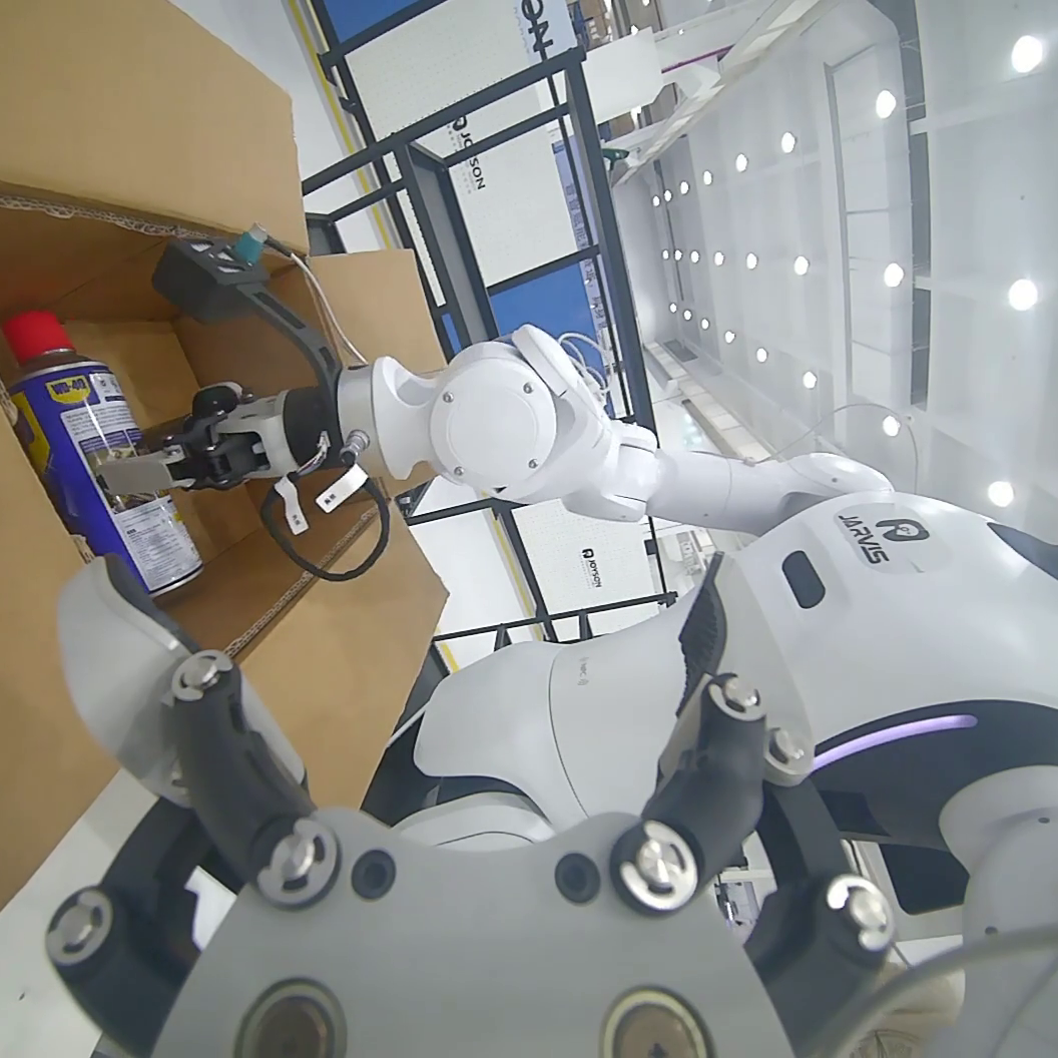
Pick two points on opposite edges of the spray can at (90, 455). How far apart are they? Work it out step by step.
True span: about 19.7 cm
Edges: (24, 314), (155, 594)
Span in pixels = sqrt((155 - 24)^2 + (594 - 314)^2) = 309 px
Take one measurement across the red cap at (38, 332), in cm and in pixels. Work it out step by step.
True span: about 3.5 cm
Edges: (9, 343), (62, 325)
Span in pixels = sqrt((62 - 9)^2 + (343 - 325)^2) = 56 px
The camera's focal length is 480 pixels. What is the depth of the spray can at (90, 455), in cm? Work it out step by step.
Distance = focal length * true span / span in pixels = 480 * 19.7 / 309 = 30.6 cm
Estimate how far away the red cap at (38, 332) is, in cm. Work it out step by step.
Distance = focal length * true span / span in pixels = 480 * 3.5 / 56 = 30.0 cm
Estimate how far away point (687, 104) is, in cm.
419.9
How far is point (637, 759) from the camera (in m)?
0.443
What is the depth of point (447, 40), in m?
2.275
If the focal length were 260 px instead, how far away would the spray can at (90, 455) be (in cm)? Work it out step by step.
Distance = focal length * true span / span in pixels = 260 * 19.7 / 309 = 16.6 cm
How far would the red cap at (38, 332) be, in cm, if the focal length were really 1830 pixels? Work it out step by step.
Distance = focal length * true span / span in pixels = 1830 * 3.5 / 56 = 114.4 cm
